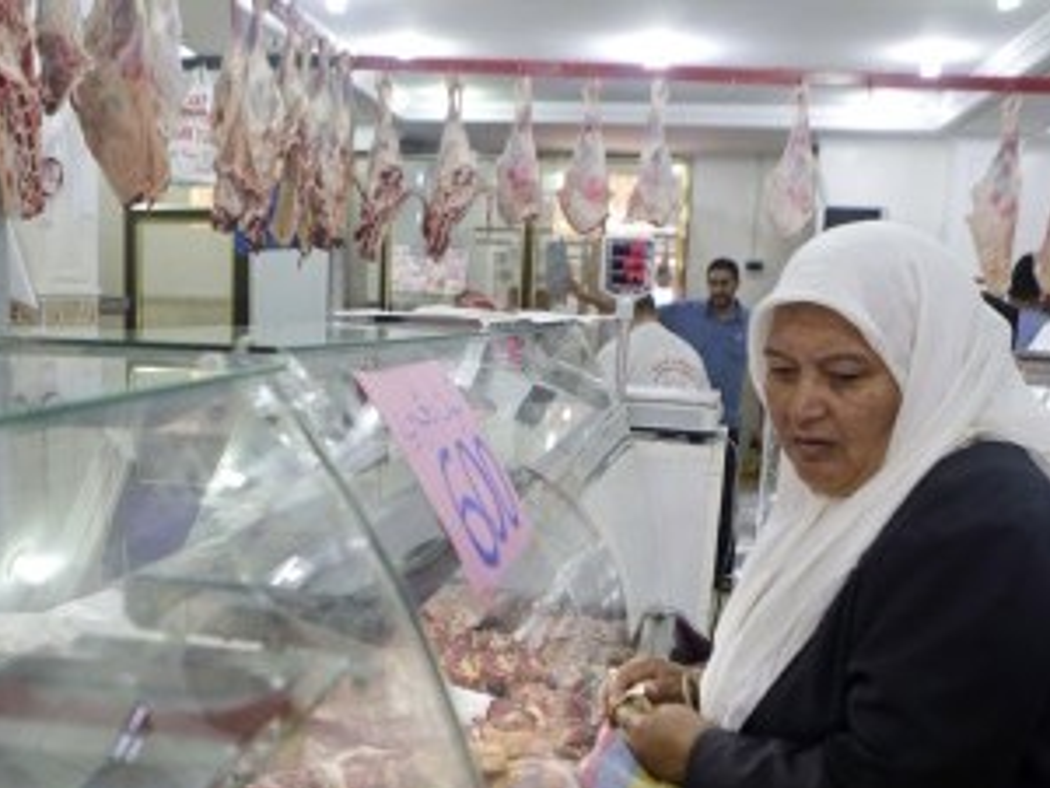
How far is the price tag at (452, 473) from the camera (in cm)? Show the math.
Endpoints: (377, 369), (497, 584)
Physical span ≈ 37.7 cm
Apparent span = sqrt((497 - 377)^2 + (584 - 369)^2) = 246 px
Focal length ≈ 1190 px
Distance = focal length * physical span / apparent span = 1190 * 37.7 / 246 = 182.4 cm
